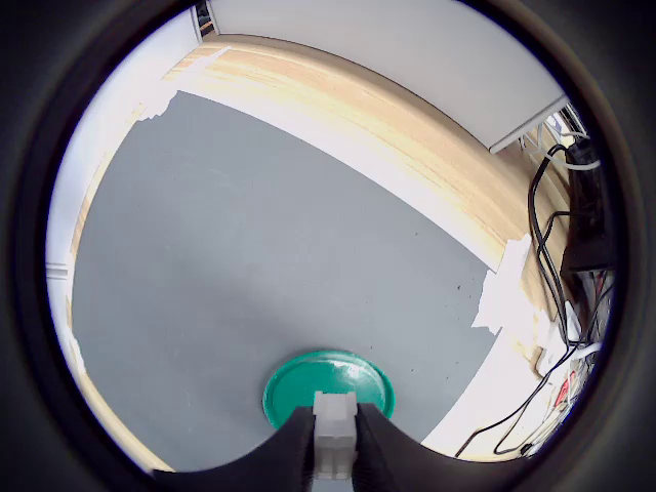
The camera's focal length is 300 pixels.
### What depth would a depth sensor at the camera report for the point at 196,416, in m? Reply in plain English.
0.162 metres.

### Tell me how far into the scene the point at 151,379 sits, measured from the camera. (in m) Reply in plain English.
Depth: 0.163 metres.

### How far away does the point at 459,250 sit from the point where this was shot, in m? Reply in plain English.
About 0.183 metres.

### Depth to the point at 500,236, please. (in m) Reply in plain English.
Around 0.187 metres.

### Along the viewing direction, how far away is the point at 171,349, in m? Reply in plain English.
The depth is 0.167 metres.

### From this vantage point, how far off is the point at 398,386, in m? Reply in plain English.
0.172 metres or so.

